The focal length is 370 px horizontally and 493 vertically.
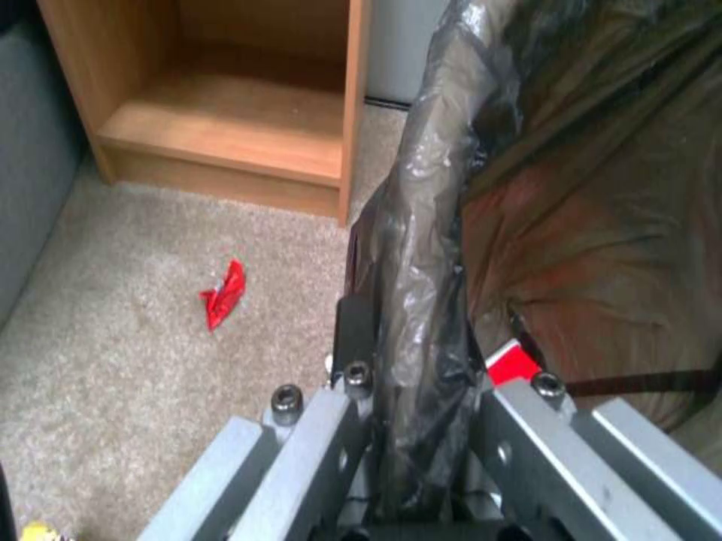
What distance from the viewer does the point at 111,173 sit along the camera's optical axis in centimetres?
58.9

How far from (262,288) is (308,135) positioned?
0.210 metres

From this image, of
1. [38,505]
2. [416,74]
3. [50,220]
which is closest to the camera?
[38,505]

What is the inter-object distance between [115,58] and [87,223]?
0.193 metres

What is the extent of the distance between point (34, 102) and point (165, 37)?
0.266 m

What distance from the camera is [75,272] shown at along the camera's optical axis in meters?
0.501

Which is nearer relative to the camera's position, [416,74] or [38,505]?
[38,505]

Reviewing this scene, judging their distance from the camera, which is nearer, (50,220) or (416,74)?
(50,220)

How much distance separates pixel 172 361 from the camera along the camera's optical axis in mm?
452

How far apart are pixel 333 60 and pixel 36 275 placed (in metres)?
0.561

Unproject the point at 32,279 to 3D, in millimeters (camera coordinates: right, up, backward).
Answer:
(-433, -4, -486)

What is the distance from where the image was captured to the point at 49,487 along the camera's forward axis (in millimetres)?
369

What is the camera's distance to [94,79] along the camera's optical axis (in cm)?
52.6

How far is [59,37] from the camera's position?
460mm

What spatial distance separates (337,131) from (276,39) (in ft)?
0.806

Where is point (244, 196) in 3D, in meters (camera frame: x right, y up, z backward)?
(-0.186, 0.095, -0.597)

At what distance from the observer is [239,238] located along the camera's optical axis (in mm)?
564

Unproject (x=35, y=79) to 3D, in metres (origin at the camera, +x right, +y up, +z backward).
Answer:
(-0.414, 0.188, -0.469)

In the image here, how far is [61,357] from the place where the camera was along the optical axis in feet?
1.442

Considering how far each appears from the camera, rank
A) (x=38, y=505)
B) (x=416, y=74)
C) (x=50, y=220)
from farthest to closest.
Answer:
(x=416, y=74), (x=50, y=220), (x=38, y=505)

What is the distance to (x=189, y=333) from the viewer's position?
18.68 inches

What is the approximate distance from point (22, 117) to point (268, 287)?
332 millimetres

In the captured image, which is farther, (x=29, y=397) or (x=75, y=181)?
(x=75, y=181)
